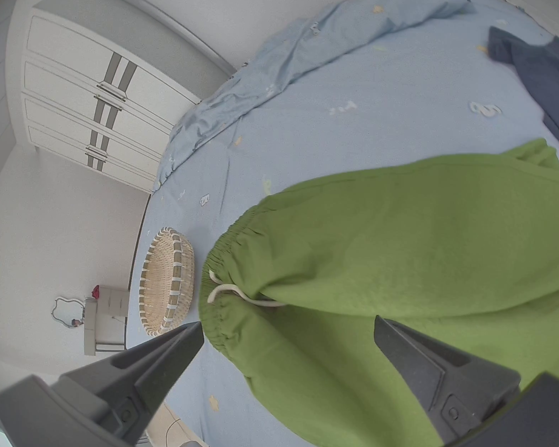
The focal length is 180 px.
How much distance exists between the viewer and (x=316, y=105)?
0.34 m

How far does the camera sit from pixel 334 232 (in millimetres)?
210

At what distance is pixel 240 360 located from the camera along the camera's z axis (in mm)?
162

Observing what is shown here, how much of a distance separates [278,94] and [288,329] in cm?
54.9

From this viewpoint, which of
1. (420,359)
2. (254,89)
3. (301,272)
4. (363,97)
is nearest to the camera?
(420,359)

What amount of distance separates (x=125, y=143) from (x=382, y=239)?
1929mm

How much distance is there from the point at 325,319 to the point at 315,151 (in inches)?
10.02

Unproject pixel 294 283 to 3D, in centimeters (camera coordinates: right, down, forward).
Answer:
(1.5, 6.2, 18.7)

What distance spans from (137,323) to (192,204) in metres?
0.62

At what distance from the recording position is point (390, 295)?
0.13m

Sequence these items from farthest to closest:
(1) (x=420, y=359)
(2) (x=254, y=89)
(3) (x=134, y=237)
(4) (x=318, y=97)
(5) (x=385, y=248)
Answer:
1. (3) (x=134, y=237)
2. (2) (x=254, y=89)
3. (4) (x=318, y=97)
4. (5) (x=385, y=248)
5. (1) (x=420, y=359)

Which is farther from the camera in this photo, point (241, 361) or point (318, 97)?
point (318, 97)

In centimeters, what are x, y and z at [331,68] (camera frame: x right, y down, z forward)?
(12.2, -37.5, 35.9)

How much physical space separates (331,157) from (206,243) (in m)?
0.33

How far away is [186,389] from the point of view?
1.018 feet

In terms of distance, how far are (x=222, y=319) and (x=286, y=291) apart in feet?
0.28

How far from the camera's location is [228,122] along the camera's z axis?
57.8cm

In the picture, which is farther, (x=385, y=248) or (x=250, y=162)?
(x=250, y=162)

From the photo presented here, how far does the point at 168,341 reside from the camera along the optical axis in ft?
0.20

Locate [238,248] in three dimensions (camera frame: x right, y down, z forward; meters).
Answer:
(-0.055, 0.033, 0.243)

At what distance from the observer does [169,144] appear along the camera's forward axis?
928mm

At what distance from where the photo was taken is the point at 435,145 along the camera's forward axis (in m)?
0.18

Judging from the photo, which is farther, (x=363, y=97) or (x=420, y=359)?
(x=363, y=97)
